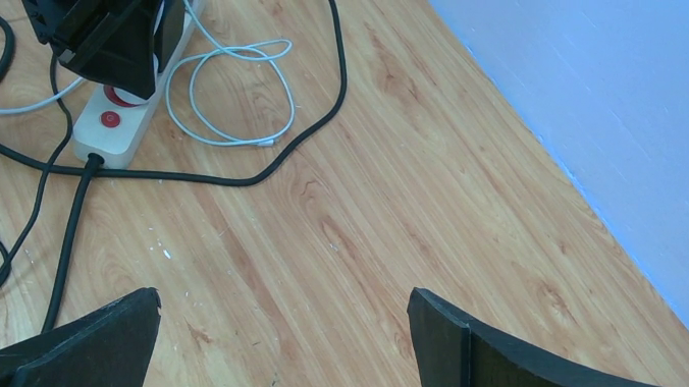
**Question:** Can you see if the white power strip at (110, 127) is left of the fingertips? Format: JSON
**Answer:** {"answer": true}

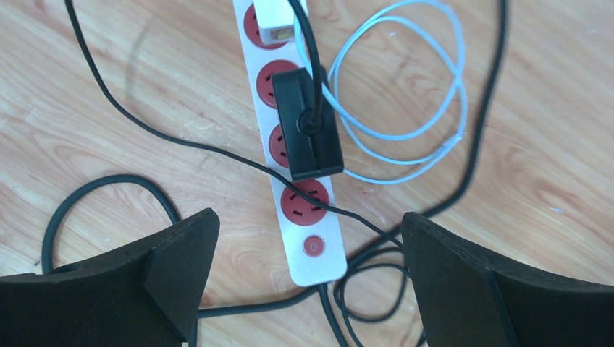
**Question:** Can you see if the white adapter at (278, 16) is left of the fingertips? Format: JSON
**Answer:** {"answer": true}

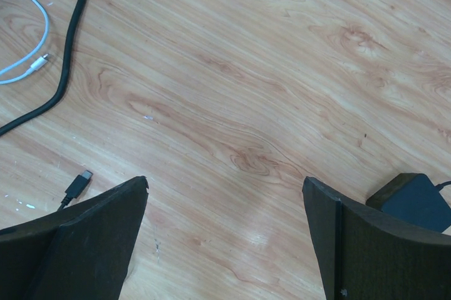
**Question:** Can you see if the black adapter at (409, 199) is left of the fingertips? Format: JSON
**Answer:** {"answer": false}

